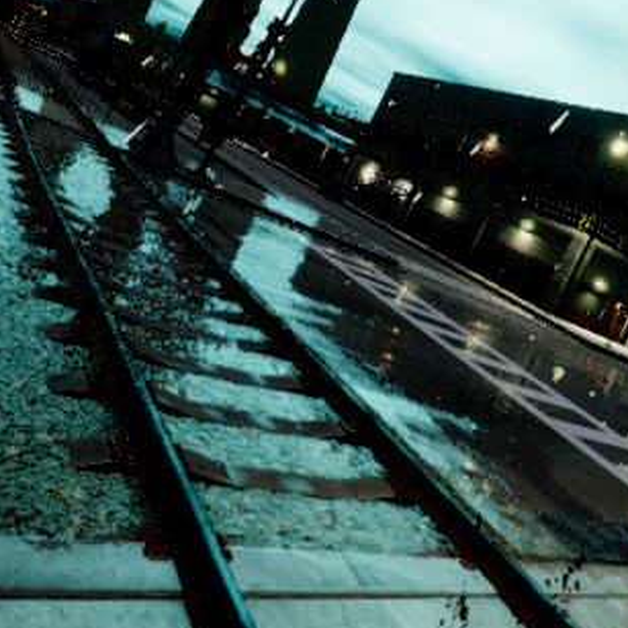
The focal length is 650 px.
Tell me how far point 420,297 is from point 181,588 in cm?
1598

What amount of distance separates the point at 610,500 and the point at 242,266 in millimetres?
6751

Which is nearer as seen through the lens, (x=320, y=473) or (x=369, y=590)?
(x=369, y=590)

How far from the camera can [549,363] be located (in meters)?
17.9

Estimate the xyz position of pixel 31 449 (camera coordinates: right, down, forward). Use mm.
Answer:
(-1408, 633, 3903)

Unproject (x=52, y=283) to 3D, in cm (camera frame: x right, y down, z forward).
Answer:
(-224, -36, 632)

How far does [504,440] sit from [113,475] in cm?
598

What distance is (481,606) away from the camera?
4.15 meters

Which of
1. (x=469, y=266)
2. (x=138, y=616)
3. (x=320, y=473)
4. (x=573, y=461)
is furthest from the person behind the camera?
(x=469, y=266)

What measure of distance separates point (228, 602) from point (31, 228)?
228 inches

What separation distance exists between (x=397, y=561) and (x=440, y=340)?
9.71 m

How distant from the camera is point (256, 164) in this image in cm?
4955

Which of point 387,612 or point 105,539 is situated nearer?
point 105,539

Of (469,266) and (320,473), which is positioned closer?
(320,473)

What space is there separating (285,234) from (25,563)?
51.7 ft

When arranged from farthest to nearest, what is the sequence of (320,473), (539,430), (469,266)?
(469,266)
(539,430)
(320,473)

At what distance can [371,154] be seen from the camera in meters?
66.7

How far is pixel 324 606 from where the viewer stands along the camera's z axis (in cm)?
355

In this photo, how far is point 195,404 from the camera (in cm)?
523

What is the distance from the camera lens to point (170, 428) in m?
4.76

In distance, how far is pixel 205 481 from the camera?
14.0 ft

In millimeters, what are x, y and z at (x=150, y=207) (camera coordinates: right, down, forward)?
(-2726, -1942, 11772)

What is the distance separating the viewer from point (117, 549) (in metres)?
3.29
